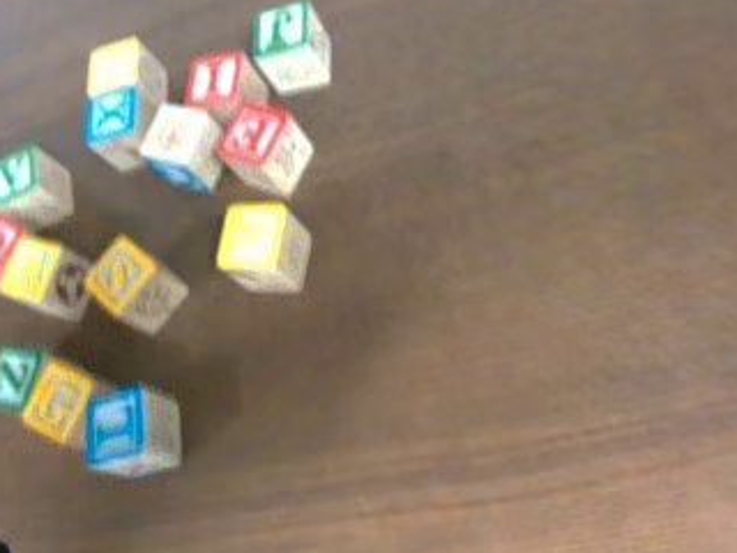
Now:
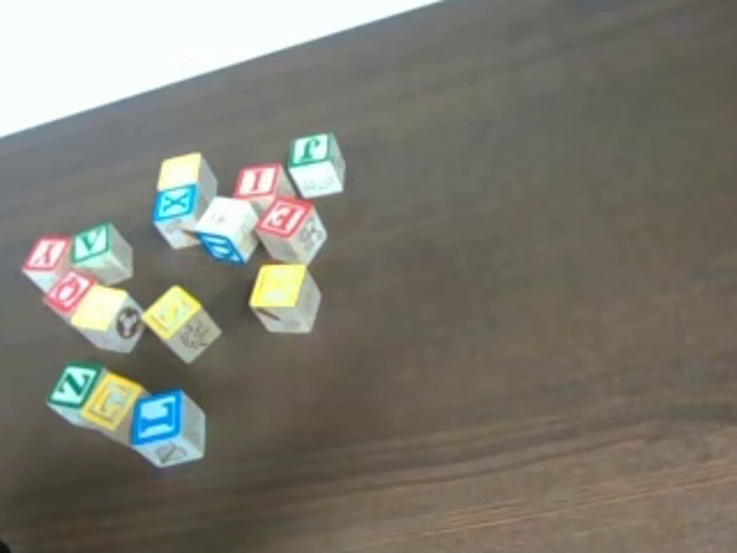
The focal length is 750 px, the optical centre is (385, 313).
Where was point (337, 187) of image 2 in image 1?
[322, 77]
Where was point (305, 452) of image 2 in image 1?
[305, 459]
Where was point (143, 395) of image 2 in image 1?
[95, 394]
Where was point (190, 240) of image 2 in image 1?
[139, 162]
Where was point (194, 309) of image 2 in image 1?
[147, 271]
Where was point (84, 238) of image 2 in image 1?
[3, 169]
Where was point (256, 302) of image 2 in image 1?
[225, 262]
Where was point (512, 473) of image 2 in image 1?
[575, 494]
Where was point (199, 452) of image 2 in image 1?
[174, 460]
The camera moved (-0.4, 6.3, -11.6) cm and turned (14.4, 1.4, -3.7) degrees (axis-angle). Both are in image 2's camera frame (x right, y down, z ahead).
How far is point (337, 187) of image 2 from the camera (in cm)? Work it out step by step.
Match in image 1: (322, 77)
Lens distortion: small
Without the rotation = (322, 77) rotated by (-14.4, -1.4, 3.7) degrees = (315, 268)
Shift in y = 268 - 187 = 81 px
Pixels from centre = 268 - 313 = -45 px
Depth = (focal length · move down - pixels from centre · move ahead) / shift = (750 · 6.3 - (-45) · (-11.6)) / 81 = (4725 - 522) / 81 = 4203 / 81 = 51.9 cm
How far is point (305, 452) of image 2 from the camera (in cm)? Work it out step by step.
Match in image 1: (305, 459)
Lens distortion: small
Without the rotation = (305, 459) rotated by (-14.4, -1.4, 3.7) degrees = (262, 663)
Shift in y = 663 - 452 = 211 px
Pixels from centre = 663 - 313 = 350 px
Depth = (focal length · move down - pixels from centre · move ahead) / shift = (750 · 6.3 - 350 · (-11.6)) / 211 = (4725 - (-4060)) / 211 = 8785 / 211 = 41.6 cm
